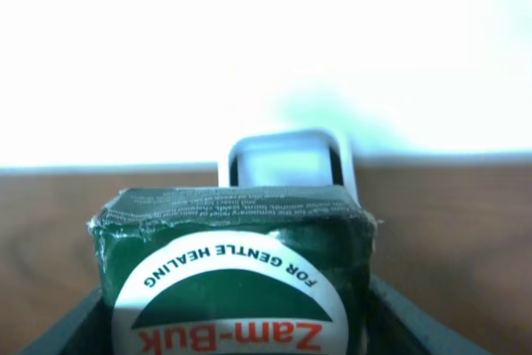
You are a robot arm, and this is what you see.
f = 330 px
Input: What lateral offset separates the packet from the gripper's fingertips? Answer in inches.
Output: 0.1 inches right
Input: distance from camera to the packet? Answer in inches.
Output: 2.6 inches
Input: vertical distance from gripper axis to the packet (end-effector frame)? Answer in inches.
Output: 1.1 inches up
